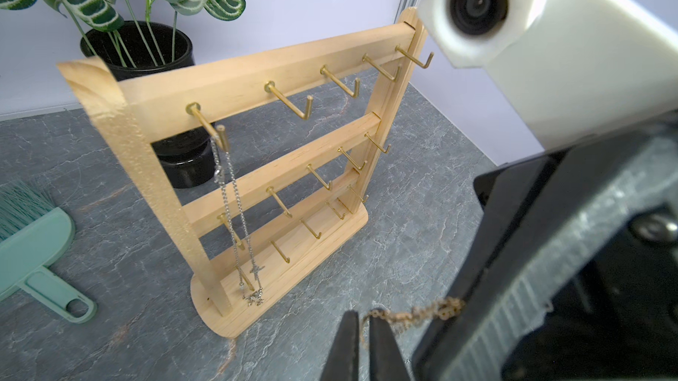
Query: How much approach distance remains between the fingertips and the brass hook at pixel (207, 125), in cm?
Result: 4.9 cm
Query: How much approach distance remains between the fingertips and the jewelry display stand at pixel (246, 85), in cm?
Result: 7.6 cm
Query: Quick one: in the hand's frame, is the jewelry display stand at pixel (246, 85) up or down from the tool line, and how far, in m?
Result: Up by 0.071 m
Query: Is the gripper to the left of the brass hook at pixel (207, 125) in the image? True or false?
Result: False
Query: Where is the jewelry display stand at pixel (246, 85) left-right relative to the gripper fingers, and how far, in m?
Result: Left by 0.059 m
